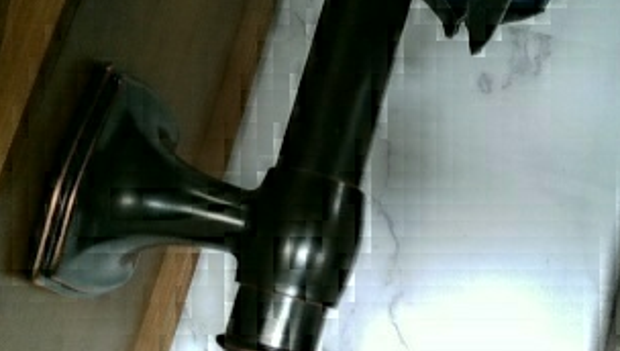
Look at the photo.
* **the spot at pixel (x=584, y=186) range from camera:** 224 millimetres
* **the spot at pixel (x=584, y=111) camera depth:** 228 millimetres
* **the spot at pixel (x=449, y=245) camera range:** 227 millimetres
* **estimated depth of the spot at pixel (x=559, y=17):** 236 millimetres
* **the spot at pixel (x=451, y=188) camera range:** 230 millimetres
